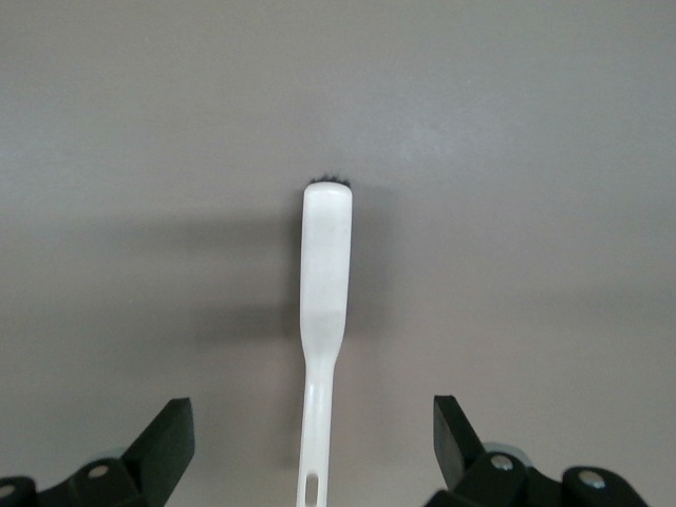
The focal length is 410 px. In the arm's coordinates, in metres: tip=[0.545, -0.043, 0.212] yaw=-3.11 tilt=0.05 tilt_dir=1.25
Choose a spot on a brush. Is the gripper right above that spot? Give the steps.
Brush: at (325, 285)
Where the gripper would land: (328, 296)
Offset right in the image ≈ -0.003 m
Offset up in the image ≈ 0.009 m
Image right, in the arm's axes = (cos(yaw), sin(yaw)) = (cos(-3.11), sin(-3.11)) = (-1.000, -0.032)
Image up, in the arm's axes = (-sin(yaw), cos(yaw)) = (0.032, -1.000)
Move = offset right × image right + offset up × image up = -0.003 × (-1.000, -0.032) + 0.009 × (0.032, -1.000) = (0.003, -0.009) m
New position = tip + move = (0.545, -0.043) + (0.003, -0.009) = (0.548, -0.052) m
Distance to move = √(0.003² + (-0.009)²) = 0.009 m
Lined up (within 0.02 m)? 0.009 < 0.02, so yes
